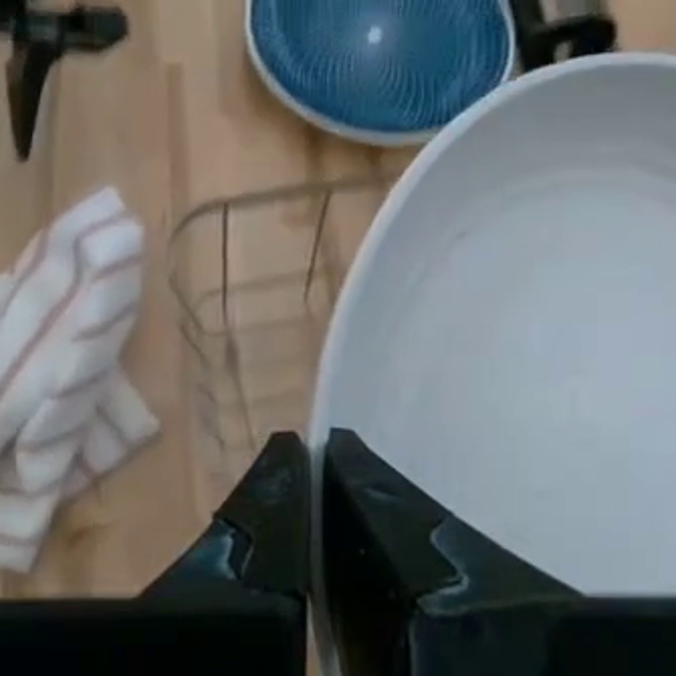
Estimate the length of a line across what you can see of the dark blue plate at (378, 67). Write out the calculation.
Real size ~ 20.9 cm
Opposite edges: (259, 72), (509, 72)
Size in pixels = 509 - 259 = 250 px
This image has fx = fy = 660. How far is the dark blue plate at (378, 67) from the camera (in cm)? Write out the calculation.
Distance = focal length * real size / size in pixels = 660 * 20.9 / 250 = 55.2 cm
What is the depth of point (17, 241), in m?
0.51
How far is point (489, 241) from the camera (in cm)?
13.3
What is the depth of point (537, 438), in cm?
13.4
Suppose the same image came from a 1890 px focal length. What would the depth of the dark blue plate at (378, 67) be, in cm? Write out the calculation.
Distance = focal length * real size / size in pixels = 1890 * 20.9 / 250 = 158.0 cm
